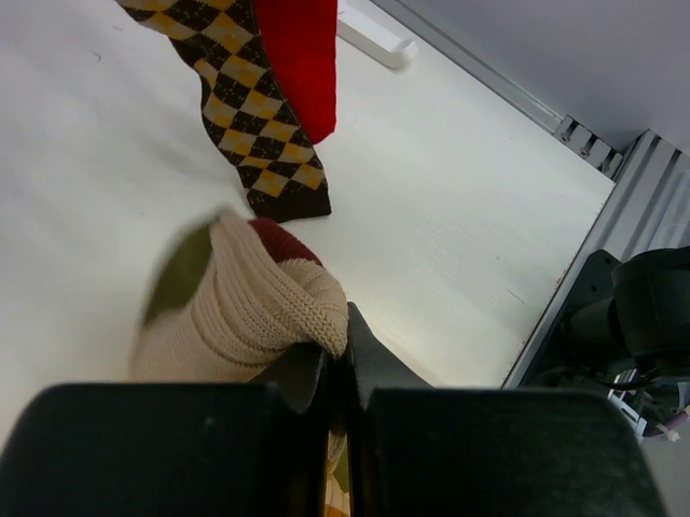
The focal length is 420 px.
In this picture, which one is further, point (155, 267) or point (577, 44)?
point (577, 44)

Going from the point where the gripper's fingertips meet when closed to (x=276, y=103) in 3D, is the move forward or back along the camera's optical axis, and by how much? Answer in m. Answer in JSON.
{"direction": "forward", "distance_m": 0.134}

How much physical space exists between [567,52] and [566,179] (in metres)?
0.177

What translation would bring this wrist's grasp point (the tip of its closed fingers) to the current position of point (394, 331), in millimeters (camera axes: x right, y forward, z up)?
(45, 222, -43)

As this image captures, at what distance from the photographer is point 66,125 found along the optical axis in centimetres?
38.3

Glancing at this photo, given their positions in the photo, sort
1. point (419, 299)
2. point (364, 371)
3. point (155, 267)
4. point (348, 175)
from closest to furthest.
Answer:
point (364, 371)
point (155, 267)
point (419, 299)
point (348, 175)

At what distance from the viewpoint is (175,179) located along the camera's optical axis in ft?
1.259

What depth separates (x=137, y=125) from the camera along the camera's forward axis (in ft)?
1.301

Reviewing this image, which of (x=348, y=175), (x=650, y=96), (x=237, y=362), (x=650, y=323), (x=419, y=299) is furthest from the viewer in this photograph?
(x=650, y=96)

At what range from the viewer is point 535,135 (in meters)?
0.490

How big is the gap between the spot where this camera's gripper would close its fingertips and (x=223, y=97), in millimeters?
197

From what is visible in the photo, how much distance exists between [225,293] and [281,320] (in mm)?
18

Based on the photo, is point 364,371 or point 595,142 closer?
point 364,371

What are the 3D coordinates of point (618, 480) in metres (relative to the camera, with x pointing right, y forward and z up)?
(0.019, 0.030, -0.016)

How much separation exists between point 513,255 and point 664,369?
169 mm

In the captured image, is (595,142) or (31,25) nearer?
(31,25)

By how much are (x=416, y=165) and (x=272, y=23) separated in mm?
243

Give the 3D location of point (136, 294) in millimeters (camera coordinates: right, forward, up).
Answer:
(-170, 340, -27)

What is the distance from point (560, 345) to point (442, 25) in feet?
1.412

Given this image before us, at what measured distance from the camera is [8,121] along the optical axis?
14.71 inches

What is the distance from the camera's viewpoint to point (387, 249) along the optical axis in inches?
15.73

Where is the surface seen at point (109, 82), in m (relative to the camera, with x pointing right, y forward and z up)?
(-0.230, 0.408, 0.174)

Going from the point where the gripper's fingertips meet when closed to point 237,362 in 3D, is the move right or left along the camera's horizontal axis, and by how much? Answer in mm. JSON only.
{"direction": "left", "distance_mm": 26}

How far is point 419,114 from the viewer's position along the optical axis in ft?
1.533

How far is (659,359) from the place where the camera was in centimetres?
28.4

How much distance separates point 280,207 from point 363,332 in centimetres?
28.3

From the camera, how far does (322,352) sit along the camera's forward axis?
0.097m
